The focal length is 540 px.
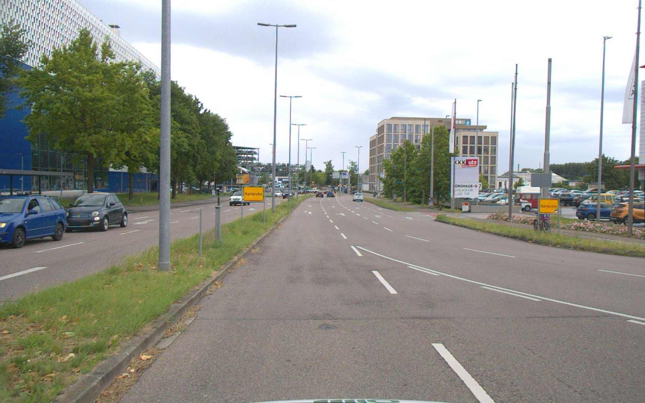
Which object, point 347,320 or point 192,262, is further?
point 192,262

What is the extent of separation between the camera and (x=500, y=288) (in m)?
9.78

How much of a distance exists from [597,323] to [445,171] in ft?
202

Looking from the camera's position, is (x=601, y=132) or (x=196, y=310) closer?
(x=196, y=310)

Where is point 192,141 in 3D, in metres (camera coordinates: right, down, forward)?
(-16.89, -6.75, 67.90)

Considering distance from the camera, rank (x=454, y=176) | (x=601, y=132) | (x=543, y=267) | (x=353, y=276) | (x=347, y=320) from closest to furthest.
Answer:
(x=347, y=320) < (x=353, y=276) < (x=543, y=267) < (x=601, y=132) < (x=454, y=176)

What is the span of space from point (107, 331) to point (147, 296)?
1800 mm

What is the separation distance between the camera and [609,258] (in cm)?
1641

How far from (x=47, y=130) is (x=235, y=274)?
38.6 meters

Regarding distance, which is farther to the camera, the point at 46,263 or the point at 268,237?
the point at 268,237

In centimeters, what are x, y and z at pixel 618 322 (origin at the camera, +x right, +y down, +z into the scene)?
(384, 157, 714)

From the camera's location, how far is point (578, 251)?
1912cm

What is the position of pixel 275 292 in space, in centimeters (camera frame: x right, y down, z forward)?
(-86, 147, 890)

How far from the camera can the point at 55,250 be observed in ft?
49.5

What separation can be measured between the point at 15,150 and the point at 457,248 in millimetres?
63134

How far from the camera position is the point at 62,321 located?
5807 mm

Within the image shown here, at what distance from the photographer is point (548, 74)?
3323 centimetres

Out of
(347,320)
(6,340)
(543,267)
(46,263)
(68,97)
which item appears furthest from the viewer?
(68,97)

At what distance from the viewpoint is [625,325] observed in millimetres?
7015

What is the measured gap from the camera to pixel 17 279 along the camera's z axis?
9.71 m

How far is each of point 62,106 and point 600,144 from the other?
1624 inches

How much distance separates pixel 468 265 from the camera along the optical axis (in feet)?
44.2

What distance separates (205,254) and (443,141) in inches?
2337
